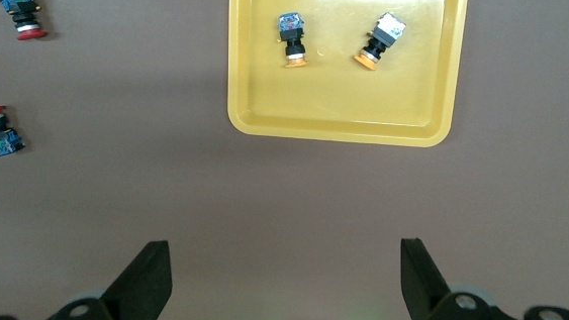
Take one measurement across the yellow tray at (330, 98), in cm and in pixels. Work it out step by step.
True size ~ 33.1 cm
Opposite edges: (230, 43), (459, 56)
Size in pixels = sqrt((459 - 230)**2 + (56 - 43)**2) = 229 px
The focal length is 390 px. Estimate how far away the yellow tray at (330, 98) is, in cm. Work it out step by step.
Depth = focal length * true size / size in pixels = 390 * 33.1 / 229 = 56.4 cm
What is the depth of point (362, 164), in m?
0.62
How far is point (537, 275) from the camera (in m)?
0.64
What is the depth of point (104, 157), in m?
0.66
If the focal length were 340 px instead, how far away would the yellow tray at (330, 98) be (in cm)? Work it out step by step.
Depth = focal length * true size / size in pixels = 340 * 33.1 / 229 = 49.1 cm
